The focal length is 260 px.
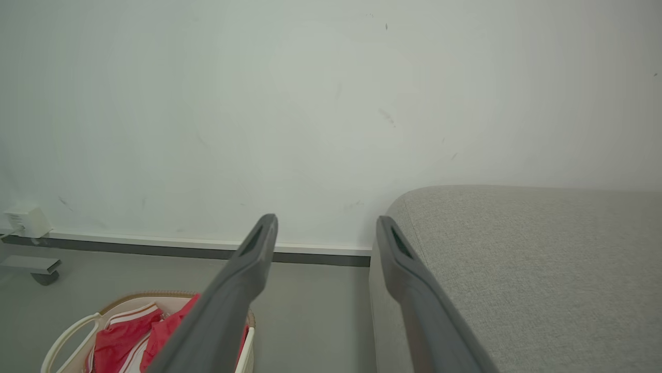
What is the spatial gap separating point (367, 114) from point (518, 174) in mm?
390

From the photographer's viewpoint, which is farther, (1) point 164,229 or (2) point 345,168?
(1) point 164,229

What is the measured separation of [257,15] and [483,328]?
59.2 centimetres

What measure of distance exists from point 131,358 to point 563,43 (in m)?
0.977

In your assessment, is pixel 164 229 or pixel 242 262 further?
pixel 164 229

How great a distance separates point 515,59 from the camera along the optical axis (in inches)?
18.22

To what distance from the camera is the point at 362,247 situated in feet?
2.380

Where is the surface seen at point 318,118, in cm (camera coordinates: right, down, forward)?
(-2.3, -19.1, 54.7)

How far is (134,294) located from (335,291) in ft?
1.479

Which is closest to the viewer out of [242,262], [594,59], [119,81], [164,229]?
[242,262]

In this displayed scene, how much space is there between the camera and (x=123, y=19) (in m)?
0.469

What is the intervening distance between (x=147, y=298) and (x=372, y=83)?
618mm

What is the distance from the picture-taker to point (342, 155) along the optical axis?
0.586m

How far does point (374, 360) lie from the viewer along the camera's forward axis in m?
0.526

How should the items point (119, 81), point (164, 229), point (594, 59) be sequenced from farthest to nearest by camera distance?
1. point (164, 229)
2. point (119, 81)
3. point (594, 59)

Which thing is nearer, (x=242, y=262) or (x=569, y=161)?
(x=242, y=262)

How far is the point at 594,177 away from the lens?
0.568m

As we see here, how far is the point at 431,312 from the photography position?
66 mm

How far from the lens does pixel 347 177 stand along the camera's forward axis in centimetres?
61.4

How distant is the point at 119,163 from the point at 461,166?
85.4 cm

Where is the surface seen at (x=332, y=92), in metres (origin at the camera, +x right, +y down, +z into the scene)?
(0.006, -0.235, 0.519)

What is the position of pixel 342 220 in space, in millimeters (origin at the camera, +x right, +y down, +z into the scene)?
(34, 38, 683)

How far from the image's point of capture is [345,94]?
1.701 ft
